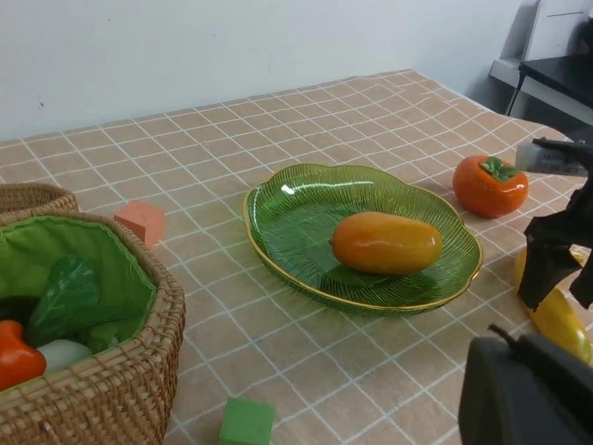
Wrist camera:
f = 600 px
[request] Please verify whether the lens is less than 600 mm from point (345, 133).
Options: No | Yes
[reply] No
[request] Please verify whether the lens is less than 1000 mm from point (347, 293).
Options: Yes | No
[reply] Yes
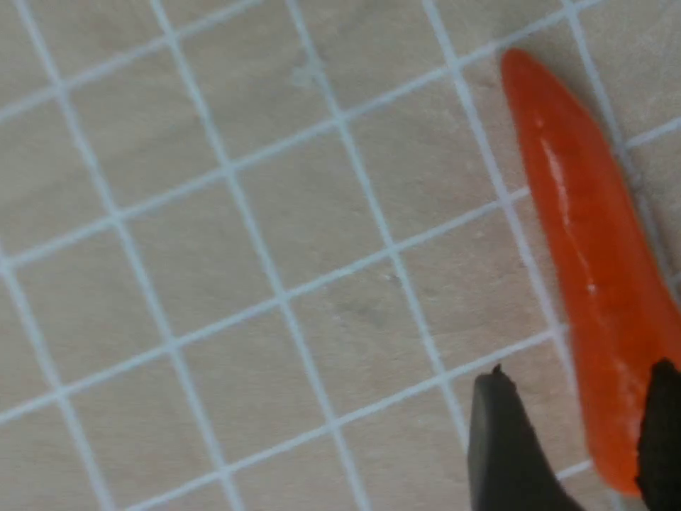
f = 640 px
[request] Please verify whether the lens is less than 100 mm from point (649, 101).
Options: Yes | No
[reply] No
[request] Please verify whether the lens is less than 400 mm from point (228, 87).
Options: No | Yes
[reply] Yes
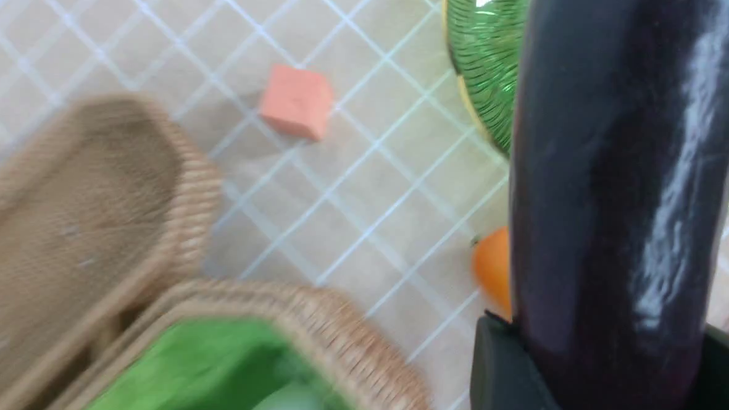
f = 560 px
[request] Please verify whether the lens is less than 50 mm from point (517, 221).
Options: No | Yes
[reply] No
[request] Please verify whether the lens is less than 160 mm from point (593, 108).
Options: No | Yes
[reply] Yes
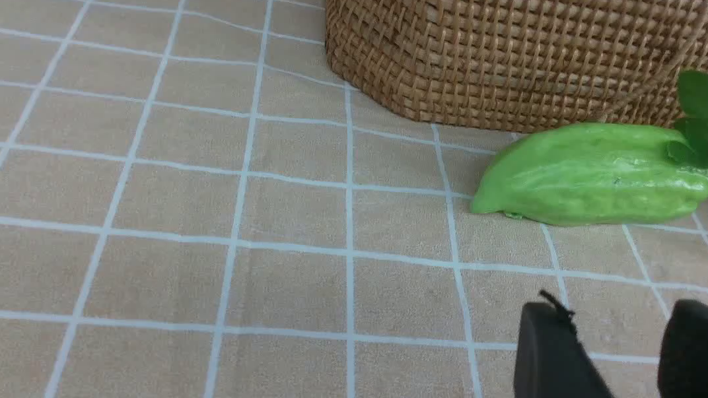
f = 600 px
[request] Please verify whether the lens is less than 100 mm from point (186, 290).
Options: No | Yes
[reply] No
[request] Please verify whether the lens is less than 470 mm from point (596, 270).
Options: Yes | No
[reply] Yes
